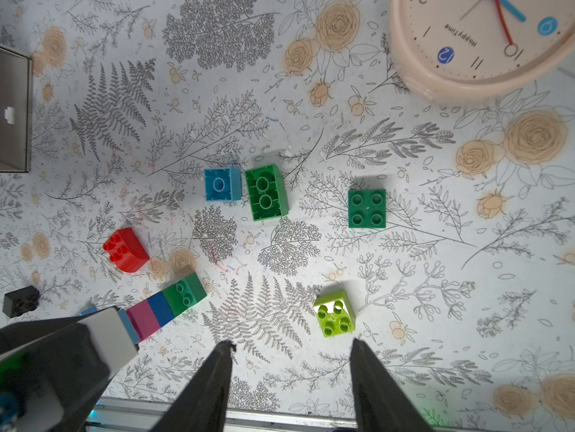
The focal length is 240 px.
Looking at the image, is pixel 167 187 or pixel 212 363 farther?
pixel 167 187

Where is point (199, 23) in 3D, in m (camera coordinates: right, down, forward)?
(-0.092, -0.189, 0.256)

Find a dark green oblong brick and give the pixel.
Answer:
[267, 192]

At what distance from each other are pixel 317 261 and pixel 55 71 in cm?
41.3

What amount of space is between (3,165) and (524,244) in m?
0.61

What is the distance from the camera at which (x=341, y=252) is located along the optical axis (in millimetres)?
241

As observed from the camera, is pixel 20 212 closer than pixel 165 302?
No

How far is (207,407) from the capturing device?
0.07 metres

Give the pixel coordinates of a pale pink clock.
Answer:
(490,45)

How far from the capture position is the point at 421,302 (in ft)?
0.73

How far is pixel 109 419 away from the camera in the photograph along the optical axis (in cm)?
38.0

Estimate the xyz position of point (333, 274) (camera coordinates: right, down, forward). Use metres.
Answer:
(0.047, 0.056, 0.246)

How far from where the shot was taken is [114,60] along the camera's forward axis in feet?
0.97

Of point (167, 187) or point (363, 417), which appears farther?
point (167, 187)

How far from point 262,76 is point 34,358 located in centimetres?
24.7

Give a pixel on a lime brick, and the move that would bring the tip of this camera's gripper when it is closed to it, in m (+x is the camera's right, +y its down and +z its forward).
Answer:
(334, 314), offset (0.043, 0.037, 0.135)

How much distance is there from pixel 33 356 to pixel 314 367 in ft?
0.77

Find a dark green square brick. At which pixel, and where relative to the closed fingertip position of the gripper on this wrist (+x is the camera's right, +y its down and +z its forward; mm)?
(366, 208), offset (67, -57, 114)

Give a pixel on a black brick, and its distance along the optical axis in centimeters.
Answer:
(19, 301), 37.2 centimeters

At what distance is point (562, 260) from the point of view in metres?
0.19

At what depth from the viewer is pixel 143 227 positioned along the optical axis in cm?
31.3

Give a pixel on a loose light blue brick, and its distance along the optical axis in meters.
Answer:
[222, 184], 0.253 meters

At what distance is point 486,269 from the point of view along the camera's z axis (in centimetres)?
20.5
